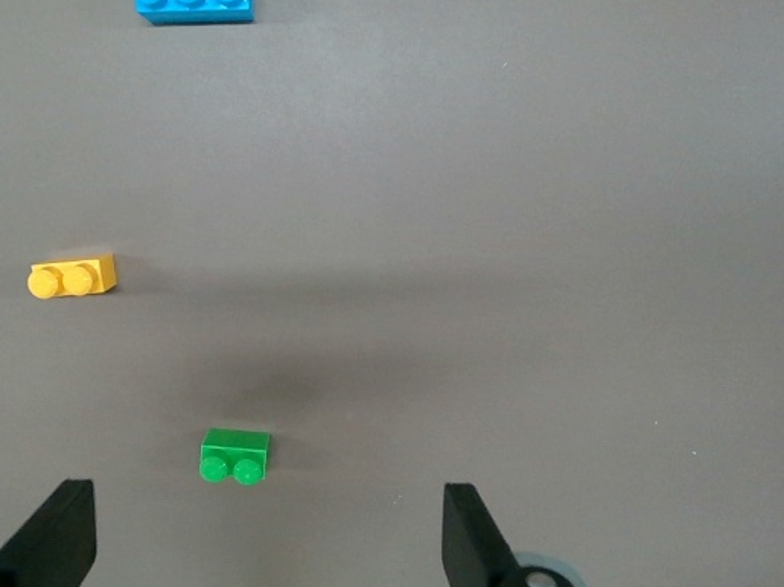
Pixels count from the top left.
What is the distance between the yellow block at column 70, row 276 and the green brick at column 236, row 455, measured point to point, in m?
0.225 metres
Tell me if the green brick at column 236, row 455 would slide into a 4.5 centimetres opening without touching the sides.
no
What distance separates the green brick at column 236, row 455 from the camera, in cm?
55.9 centimetres
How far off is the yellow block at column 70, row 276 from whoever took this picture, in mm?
517 millimetres
